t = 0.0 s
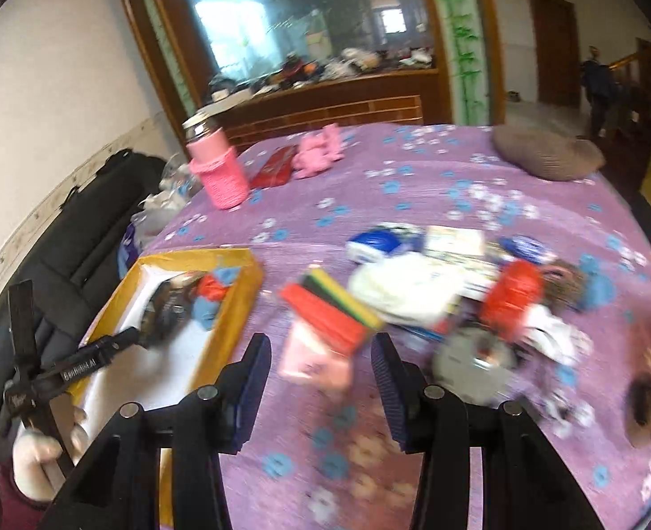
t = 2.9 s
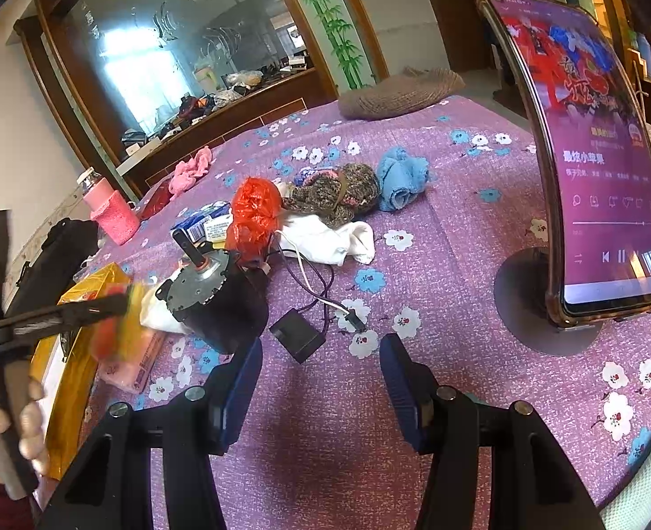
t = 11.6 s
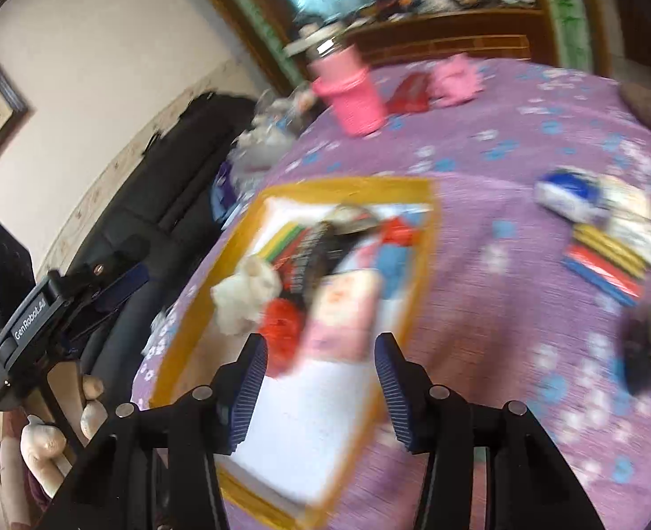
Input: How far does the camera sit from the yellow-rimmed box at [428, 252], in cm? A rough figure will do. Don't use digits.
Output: twenty-one centimetres
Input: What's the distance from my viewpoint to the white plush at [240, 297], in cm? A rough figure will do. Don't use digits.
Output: twenty-seven centimetres
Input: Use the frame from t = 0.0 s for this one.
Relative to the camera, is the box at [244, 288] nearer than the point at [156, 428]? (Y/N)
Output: N
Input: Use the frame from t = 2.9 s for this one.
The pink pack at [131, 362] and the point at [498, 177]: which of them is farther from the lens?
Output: the point at [498, 177]
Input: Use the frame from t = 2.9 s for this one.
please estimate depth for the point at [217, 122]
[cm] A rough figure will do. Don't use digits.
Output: one hundred five centimetres
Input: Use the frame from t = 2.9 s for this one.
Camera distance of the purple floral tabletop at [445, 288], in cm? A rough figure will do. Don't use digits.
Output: sixteen centimetres
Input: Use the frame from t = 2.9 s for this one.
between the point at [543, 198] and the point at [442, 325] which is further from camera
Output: the point at [543, 198]
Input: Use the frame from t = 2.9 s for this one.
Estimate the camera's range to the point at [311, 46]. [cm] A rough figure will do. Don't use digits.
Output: eighty-eight centimetres
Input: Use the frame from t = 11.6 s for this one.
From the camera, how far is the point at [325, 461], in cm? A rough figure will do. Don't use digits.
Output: seventeen centimetres
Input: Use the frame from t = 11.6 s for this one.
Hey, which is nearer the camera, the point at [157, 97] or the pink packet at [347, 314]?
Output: the pink packet at [347, 314]
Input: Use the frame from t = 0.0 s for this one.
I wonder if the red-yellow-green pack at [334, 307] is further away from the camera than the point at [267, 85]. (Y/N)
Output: N
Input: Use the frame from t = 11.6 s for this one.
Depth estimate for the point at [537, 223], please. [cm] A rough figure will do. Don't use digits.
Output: nineteen centimetres
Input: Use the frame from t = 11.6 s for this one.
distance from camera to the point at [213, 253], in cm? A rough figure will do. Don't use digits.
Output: thirty-nine centimetres
